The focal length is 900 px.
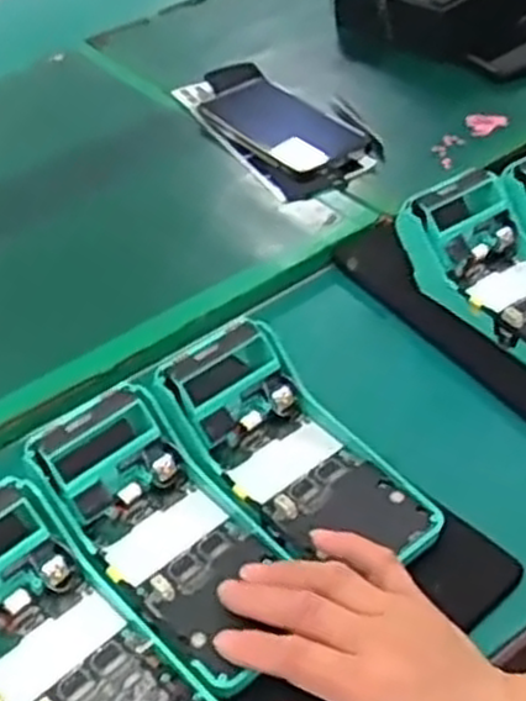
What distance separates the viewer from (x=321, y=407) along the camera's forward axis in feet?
1.766

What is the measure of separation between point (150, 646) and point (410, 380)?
0.240 m

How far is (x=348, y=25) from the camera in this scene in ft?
3.088

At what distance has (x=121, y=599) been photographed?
45.6 centimetres

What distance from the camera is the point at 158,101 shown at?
2.953ft

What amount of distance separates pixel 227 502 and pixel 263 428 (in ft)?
0.197

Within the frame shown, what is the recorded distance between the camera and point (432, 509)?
48.0 cm

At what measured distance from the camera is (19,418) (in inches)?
22.94

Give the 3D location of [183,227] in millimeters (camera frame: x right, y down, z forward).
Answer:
(-67, -103, 764)

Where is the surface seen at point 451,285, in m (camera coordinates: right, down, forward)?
(0.125, -0.043, 0.600)

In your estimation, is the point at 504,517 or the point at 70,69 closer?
the point at 504,517

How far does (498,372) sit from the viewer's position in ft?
1.882

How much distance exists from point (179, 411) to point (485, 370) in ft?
0.675

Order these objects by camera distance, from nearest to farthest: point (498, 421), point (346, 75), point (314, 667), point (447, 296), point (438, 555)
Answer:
point (314, 667) < point (438, 555) < point (498, 421) < point (447, 296) < point (346, 75)

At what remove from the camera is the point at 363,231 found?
0.688 metres

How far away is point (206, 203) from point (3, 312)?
19.7 cm

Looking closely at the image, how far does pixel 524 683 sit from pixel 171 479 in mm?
216

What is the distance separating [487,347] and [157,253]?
0.309 meters

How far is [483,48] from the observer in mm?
910

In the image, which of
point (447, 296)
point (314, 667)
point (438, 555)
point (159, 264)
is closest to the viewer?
point (314, 667)

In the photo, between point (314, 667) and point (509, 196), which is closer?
point (314, 667)

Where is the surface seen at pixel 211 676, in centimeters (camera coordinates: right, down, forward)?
(-2.4, 15.4, 42.2)
